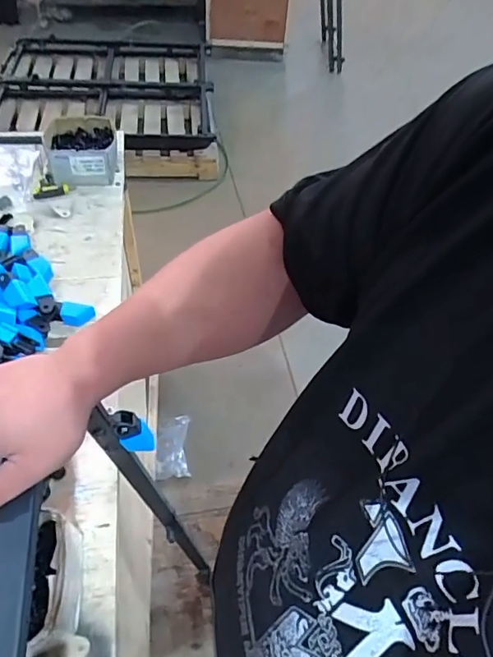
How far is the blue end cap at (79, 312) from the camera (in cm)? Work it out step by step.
Edges: (59, 311), (95, 318)
Actual size ≈ 6.4 cm
Size in the image = √((95 - 59)² + (318 - 311)²) = 37 px
Focal length ≈ 500 px
Distance from the camera = focal length × actual size / size in the image = 500 × 6.4 / 37 = 86.5 cm
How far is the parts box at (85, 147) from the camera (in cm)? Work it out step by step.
Edges: (46, 152), (117, 152)
Actual size ≈ 16.3 cm
Size in the image = 117 - 46 = 71 px
Distance from the camera = focal length × actual size / size in the image = 500 × 16.3 / 71 = 114.8 cm
